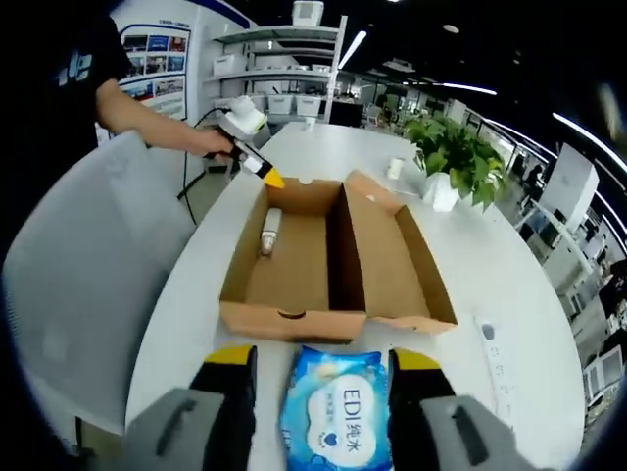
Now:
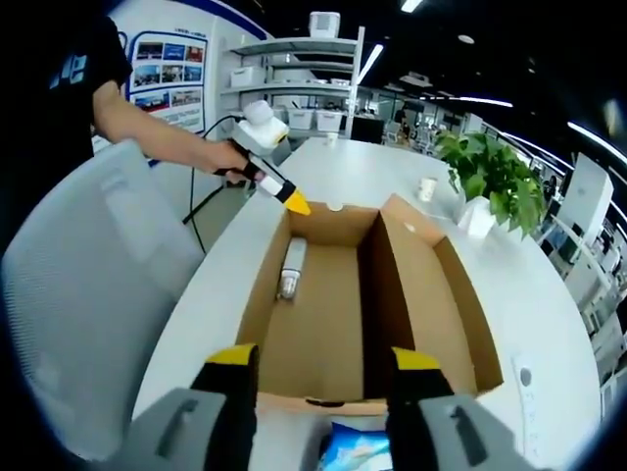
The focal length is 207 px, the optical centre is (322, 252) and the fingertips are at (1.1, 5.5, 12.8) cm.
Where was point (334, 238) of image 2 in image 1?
[305, 208]
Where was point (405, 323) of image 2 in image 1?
[359, 274]
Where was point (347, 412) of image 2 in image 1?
[314, 335]
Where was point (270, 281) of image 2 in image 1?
[251, 241]
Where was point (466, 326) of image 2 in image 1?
[421, 279]
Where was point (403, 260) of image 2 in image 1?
[359, 223]
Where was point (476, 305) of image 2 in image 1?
[431, 262]
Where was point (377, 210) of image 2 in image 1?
[341, 183]
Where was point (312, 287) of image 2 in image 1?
[286, 246]
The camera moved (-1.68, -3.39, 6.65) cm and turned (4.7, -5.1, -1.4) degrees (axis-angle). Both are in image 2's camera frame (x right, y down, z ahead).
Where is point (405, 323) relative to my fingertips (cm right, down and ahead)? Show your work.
Same point in image 1: (359, 274)
Lens distortion: too large to triangulate
Depth ≈ 18.6 cm
Right of the camera ≈ 8.2 cm
Down from the camera ≈ 7.0 cm
From the fingertips = (right, down, depth) - fingertips = (8.2, 7.0, 18.6) - (1.1, 5.5, 12.8) = (7.1, 1.5, 5.8) cm
If I closed now, would that point be between the fingertips? no
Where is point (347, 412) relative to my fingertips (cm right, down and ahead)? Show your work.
Same point in image 1: (314, 335)
Lens distortion: too large to triangulate
Depth ≈ 14.2 cm
Right of the camera ≈ 2.2 cm
Down from the camera ≈ 14.1 cm
From the fingertips = (right, down, depth) - fingertips = (2.2, 14.1, 14.2) - (1.1, 5.5, 12.8) = (1.1, 8.6, 1.4) cm
If I closed now, would that point be between the fingertips? no
